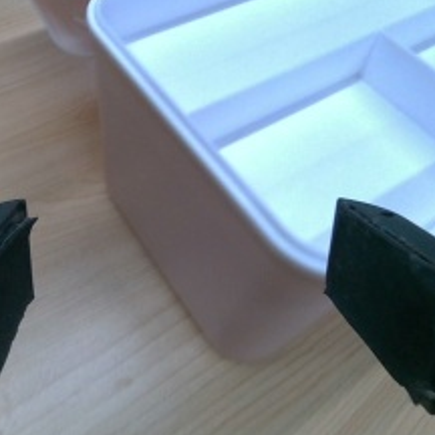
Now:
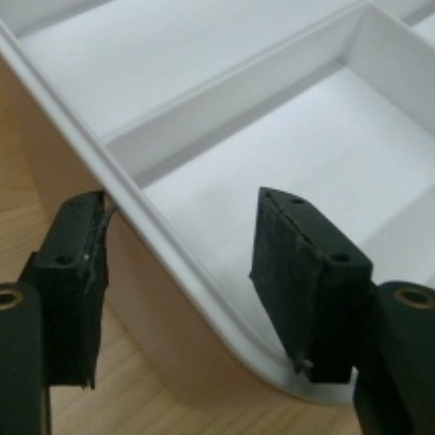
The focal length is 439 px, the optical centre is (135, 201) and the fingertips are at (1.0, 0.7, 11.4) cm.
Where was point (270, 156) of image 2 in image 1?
[296, 142]
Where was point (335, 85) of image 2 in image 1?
[351, 94]
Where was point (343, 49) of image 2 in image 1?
[360, 67]
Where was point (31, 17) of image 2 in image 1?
[132, 30]
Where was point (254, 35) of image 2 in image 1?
[296, 55]
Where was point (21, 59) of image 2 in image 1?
[127, 59]
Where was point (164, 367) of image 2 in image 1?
[210, 330]
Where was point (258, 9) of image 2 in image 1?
[299, 35]
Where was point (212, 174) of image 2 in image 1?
[253, 152]
